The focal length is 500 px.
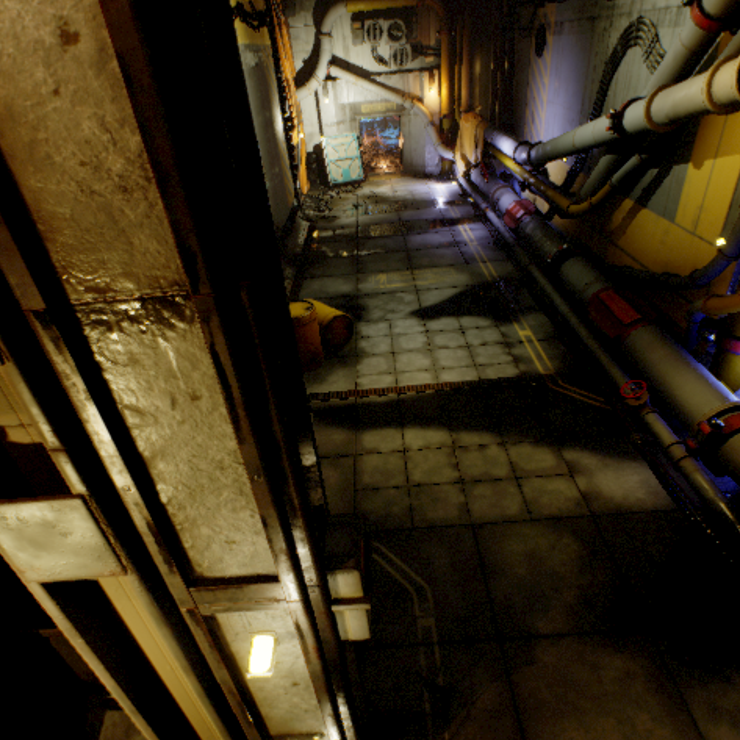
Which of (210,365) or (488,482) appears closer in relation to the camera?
(210,365)

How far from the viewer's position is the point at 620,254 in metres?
11.3

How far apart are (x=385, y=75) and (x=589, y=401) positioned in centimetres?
1890

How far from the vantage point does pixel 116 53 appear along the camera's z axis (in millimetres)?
1157

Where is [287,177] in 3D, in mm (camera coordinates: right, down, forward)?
(-2738, -6289, 16936)

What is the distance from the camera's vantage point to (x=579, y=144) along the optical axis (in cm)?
1029

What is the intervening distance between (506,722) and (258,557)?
3.60 m

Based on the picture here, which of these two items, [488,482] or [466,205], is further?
[466,205]

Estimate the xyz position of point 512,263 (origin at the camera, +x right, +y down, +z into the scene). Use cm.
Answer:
(379, -279, 1351)

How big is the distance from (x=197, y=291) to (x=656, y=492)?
6775 mm

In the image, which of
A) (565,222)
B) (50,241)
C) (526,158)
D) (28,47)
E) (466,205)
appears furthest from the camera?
(466,205)

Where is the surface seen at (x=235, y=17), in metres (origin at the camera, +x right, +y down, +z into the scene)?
(-3.00, -7.79, 11.63)

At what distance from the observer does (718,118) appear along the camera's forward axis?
7.92m

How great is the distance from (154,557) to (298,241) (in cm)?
1548

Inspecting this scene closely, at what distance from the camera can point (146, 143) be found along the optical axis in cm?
125

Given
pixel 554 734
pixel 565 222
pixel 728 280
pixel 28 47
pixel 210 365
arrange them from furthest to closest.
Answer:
pixel 565 222 → pixel 728 280 → pixel 554 734 → pixel 210 365 → pixel 28 47

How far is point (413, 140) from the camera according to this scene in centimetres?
2328

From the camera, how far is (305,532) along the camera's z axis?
82.7 inches

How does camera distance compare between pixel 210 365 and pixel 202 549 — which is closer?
pixel 210 365

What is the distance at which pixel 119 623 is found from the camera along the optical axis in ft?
8.41

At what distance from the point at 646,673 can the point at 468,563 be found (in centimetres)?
197

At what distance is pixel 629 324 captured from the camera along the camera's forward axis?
344 inches

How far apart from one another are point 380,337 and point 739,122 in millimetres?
6731
